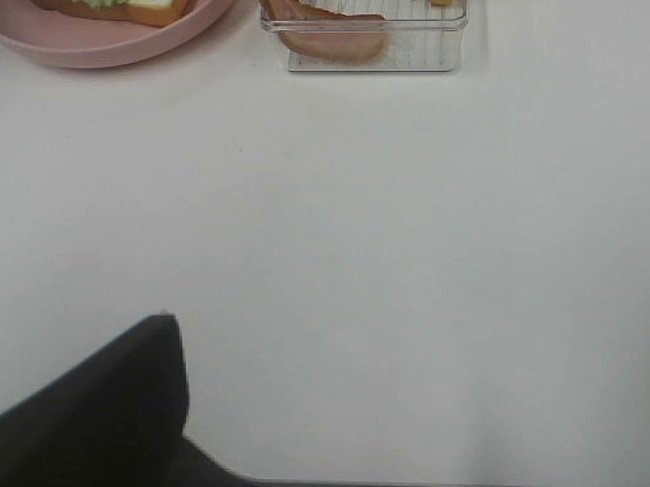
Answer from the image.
The TCP must translate sideways to align with the plate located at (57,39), by 23.9 cm to the left.
Depth-wise, along the approach, the plate lies in front of the fingers by 37.1 cm.
